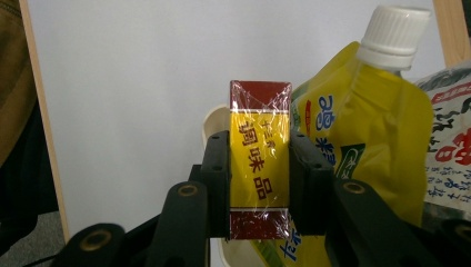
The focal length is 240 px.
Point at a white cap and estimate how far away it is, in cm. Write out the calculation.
Pixel: (398, 22)
Edges: (369, 25), (416, 44)
Size in the image = sqrt((416 - 369)**2 + (44 - 25)**2) = 51 px
Actual size ~ 1.8 cm
Depth = focal length * actual size / size in the image = 240 * 1.8 / 51 = 8.5 cm
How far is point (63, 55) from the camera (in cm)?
26.0
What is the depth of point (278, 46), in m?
0.30
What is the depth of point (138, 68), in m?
0.27
